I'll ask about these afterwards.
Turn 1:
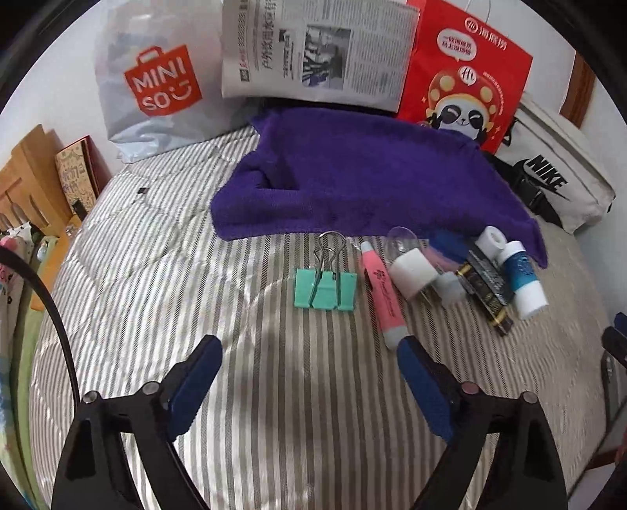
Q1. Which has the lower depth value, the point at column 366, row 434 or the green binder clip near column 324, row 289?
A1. point at column 366, row 434

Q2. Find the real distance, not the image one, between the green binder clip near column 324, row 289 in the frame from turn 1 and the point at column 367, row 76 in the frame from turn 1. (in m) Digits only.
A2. 0.317

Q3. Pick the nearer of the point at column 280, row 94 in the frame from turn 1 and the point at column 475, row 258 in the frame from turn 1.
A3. point at column 475, row 258 in the frame from turn 1

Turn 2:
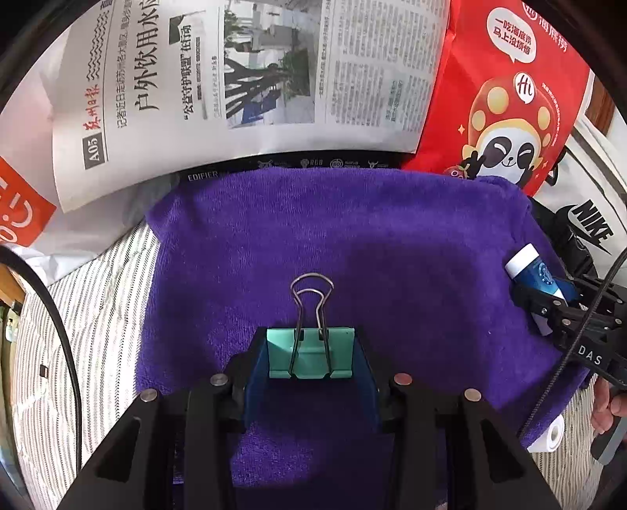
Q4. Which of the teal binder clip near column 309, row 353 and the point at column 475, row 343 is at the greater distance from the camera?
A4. point at column 475, row 343

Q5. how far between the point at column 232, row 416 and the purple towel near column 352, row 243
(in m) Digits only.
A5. 0.134

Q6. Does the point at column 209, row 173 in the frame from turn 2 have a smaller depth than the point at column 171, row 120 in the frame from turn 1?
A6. Yep.

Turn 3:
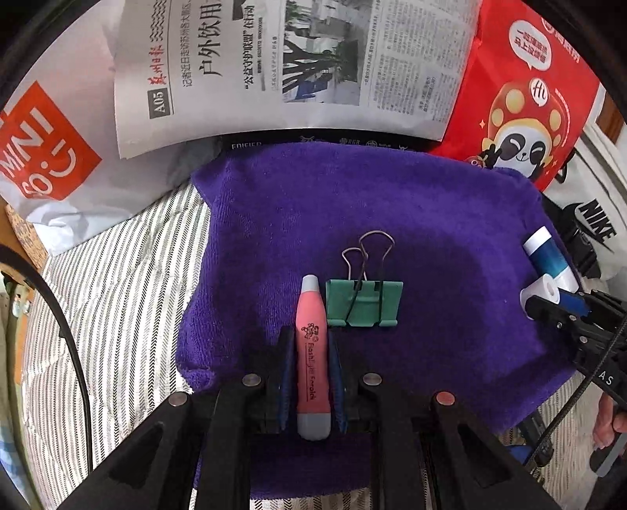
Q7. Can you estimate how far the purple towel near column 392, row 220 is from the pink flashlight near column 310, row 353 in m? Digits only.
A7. 0.120

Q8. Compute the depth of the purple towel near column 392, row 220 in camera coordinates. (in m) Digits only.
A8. 0.175

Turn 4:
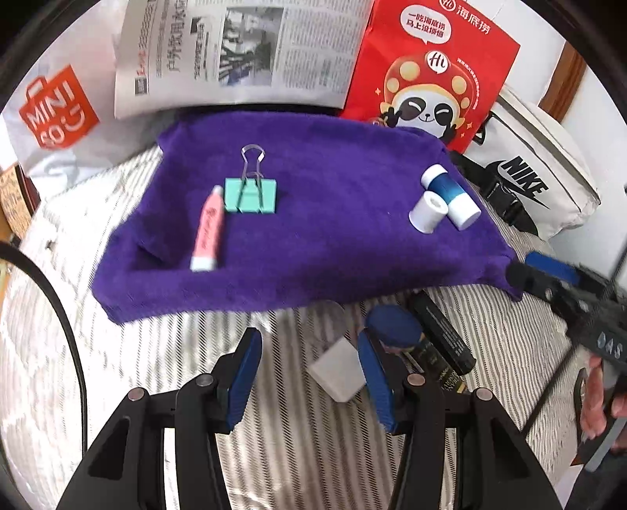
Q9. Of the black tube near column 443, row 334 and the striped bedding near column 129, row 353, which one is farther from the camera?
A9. black tube

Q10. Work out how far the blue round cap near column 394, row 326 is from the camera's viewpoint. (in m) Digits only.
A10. 0.130

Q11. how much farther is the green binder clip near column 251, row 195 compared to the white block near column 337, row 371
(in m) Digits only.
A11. 0.060

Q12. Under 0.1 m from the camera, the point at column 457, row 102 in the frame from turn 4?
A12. Nope.

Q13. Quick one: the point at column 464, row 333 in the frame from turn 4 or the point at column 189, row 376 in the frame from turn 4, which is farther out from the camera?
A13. point at column 464, row 333 in the frame from turn 4

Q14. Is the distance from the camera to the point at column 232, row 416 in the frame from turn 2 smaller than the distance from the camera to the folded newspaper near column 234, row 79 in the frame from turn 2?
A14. Yep.

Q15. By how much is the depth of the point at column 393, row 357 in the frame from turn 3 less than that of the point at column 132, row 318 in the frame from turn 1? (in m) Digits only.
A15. 0.024

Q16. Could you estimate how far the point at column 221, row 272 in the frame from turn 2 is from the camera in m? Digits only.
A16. 0.142

